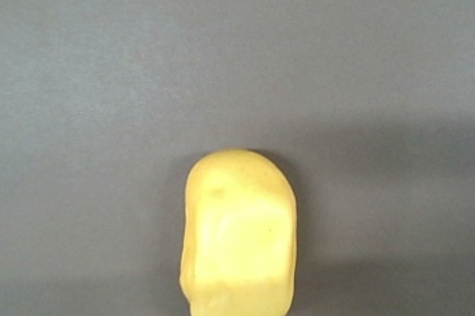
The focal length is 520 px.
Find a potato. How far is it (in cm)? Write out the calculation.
Position in the image: (239, 243)
Edges: (184, 239), (297, 247)
Span in the image = √((297 − 184)² + (247 − 239)²) = 113 px
Physical span ≈ 5.1 cm
Distance = focal length × physical span ÷ span in the image = 520 × 5.1 ÷ 113 = 23.5 cm
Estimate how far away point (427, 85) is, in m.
0.268
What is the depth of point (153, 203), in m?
0.282
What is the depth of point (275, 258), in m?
0.231
